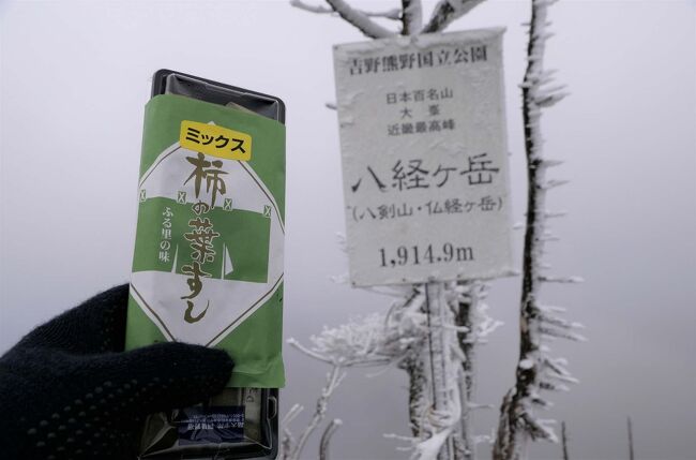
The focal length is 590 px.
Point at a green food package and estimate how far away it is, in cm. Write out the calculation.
Location: (212, 246)
Opposite edges: (202, 101), (218, 448)
Span in the image = sqrt((218 - 202)^2 + (448 - 101)^2) = 347 px
Real span ≈ 18.5 cm
Depth = focal length * real span / span in the image = 590 * 18.5 / 347 = 31.5 cm
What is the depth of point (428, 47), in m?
0.325
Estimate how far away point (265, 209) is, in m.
0.331
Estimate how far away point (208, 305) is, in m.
0.311
